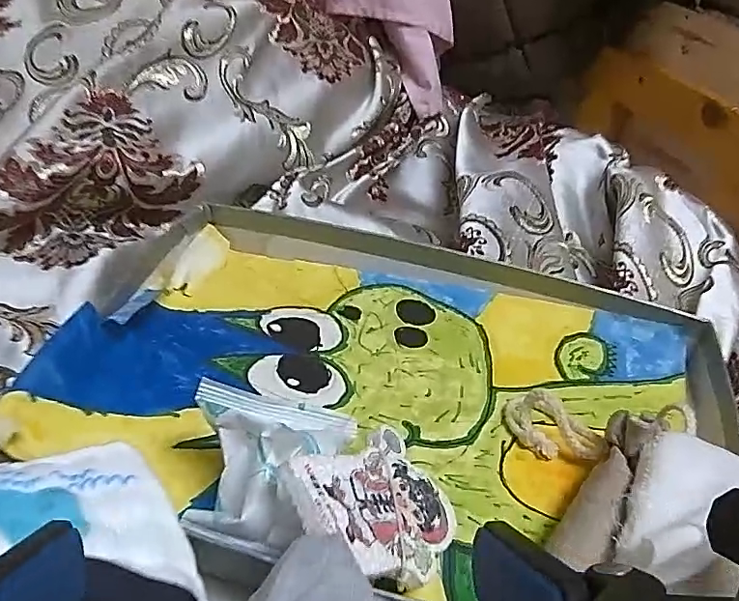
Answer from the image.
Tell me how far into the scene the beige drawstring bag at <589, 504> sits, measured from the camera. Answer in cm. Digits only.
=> 31.4
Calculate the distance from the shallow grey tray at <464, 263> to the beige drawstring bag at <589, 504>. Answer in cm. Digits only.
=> 19.9
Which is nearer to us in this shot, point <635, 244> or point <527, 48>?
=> point <635, 244>
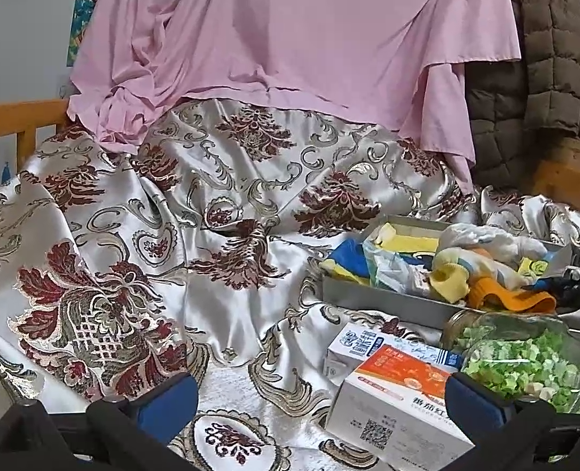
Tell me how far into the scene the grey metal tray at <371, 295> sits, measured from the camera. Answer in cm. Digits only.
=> 43.2
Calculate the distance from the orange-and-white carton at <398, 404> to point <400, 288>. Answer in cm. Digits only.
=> 22.6
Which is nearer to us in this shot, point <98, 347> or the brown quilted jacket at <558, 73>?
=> point <98, 347>
